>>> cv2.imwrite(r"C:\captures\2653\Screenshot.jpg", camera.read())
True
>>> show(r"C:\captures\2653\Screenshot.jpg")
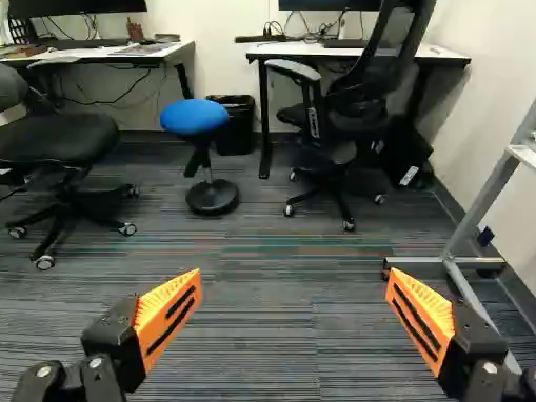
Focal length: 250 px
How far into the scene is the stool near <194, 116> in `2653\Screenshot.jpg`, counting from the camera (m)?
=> 1.20
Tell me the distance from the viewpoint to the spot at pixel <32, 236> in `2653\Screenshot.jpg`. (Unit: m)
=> 1.45
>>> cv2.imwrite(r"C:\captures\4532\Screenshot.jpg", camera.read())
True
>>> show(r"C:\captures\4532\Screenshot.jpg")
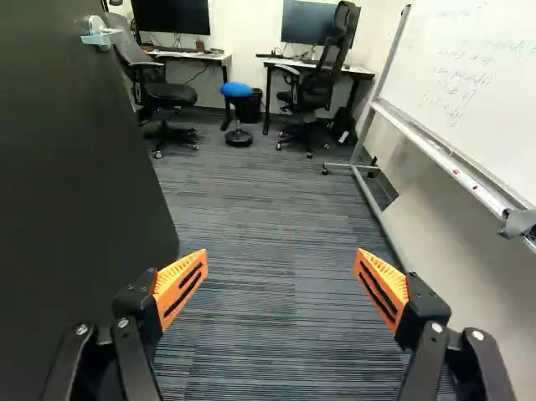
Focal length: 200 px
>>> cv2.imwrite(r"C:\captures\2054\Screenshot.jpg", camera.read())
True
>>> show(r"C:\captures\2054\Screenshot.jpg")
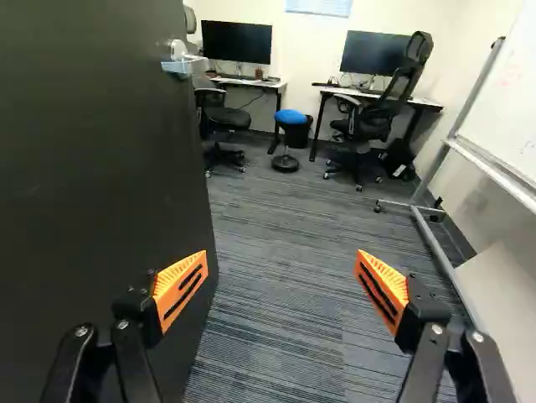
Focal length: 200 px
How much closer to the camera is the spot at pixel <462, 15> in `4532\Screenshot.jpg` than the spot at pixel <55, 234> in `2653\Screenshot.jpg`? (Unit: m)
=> 0.54
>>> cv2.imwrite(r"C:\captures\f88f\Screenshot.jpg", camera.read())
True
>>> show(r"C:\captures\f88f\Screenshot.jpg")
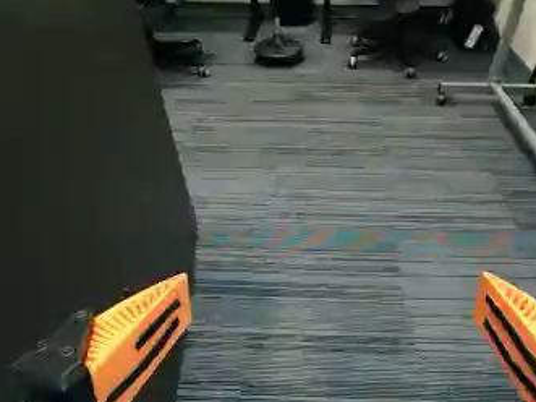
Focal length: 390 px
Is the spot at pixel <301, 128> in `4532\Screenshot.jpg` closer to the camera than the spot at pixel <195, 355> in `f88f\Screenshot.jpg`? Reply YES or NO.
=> NO
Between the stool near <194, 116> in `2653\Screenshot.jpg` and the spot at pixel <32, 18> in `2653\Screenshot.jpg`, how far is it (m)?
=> 1.69
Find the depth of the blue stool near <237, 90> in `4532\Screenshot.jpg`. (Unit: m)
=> 1.88
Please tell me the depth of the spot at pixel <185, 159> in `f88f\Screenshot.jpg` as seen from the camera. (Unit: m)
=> 1.74
